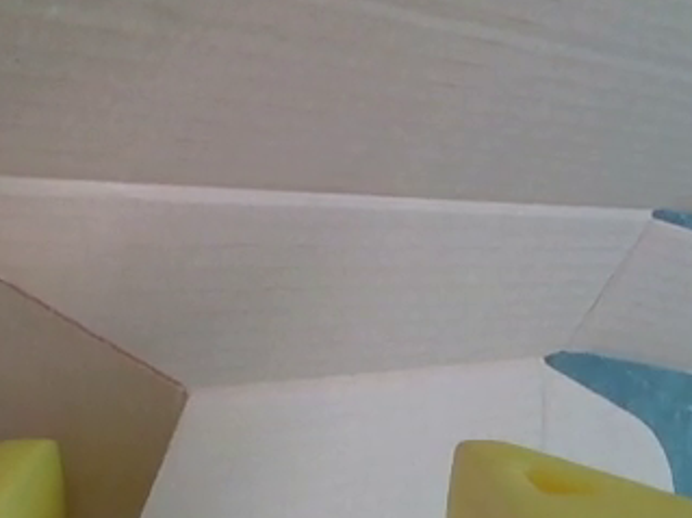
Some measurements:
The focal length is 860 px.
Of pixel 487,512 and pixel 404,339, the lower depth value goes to pixel 487,512.
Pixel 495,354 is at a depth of 7.2 in.
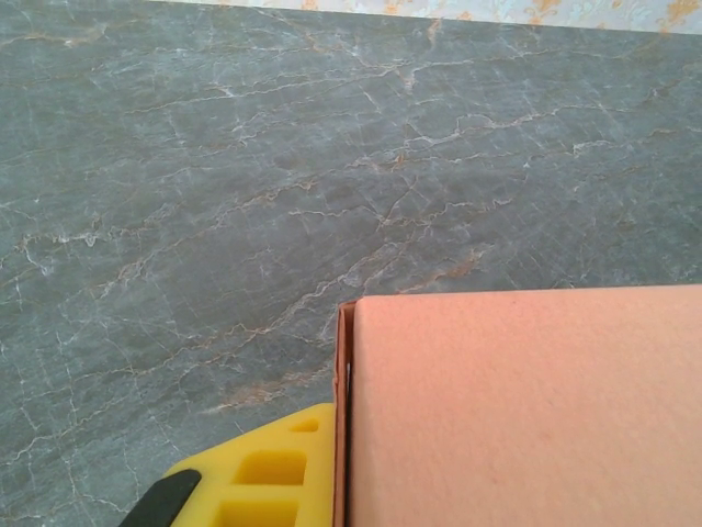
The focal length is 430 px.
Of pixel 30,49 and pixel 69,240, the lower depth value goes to pixel 69,240.
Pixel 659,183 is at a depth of 12.8 in.
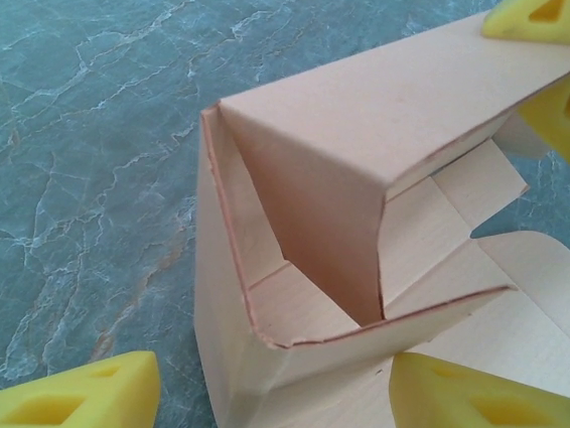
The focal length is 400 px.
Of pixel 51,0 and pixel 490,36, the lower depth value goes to pixel 490,36.
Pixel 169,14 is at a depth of 9.6 in.
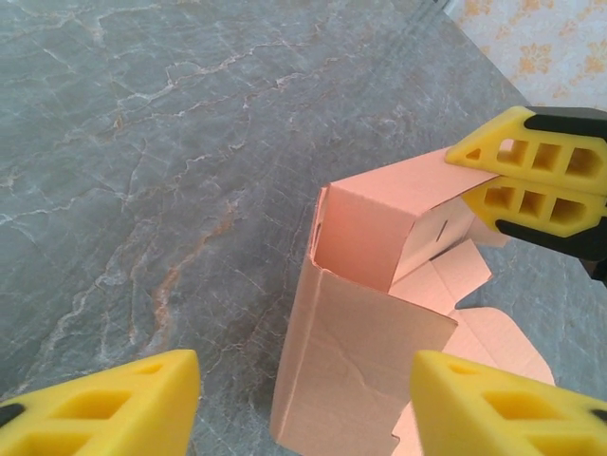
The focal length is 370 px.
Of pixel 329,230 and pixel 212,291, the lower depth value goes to pixel 329,230.
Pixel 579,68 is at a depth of 23.1 in.
